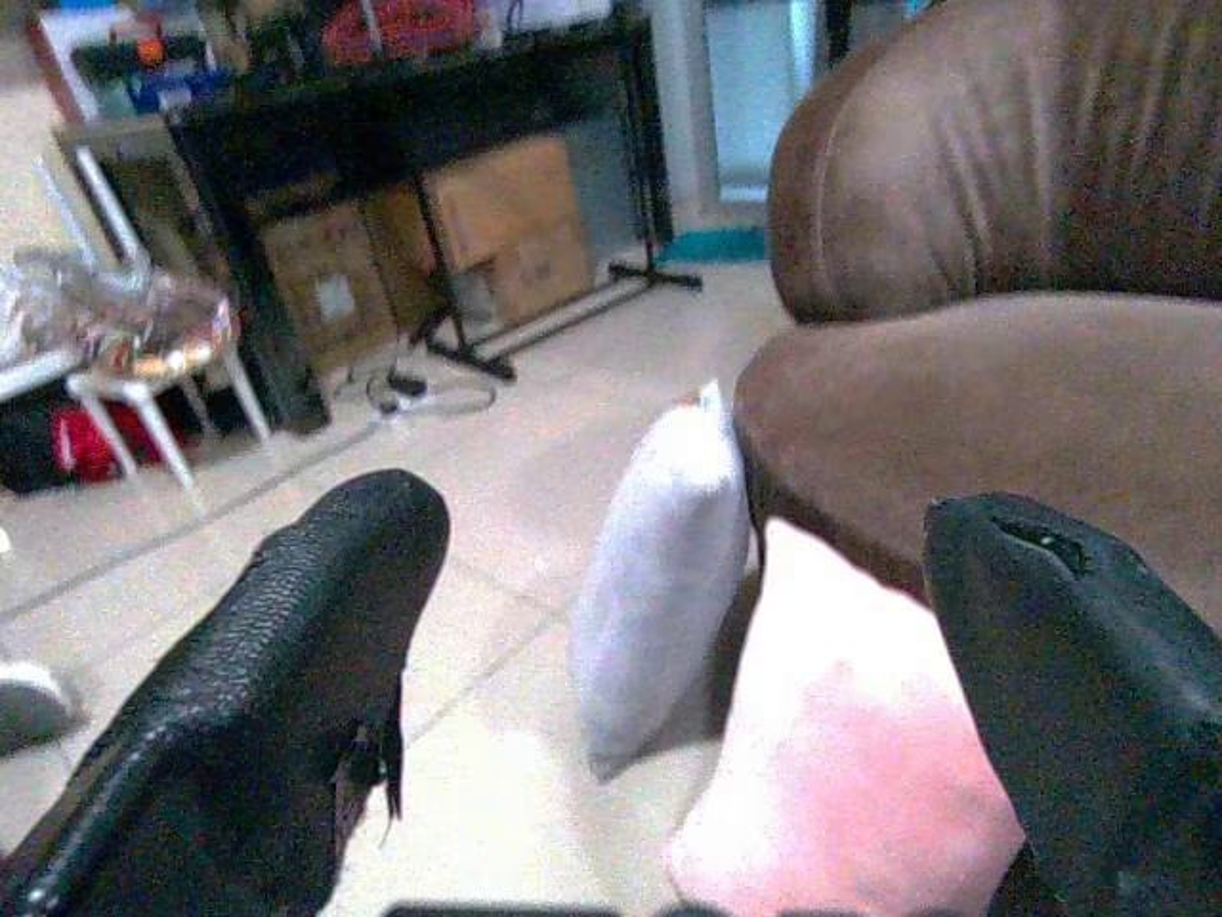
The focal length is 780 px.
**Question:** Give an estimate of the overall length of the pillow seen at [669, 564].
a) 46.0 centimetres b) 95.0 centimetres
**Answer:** a

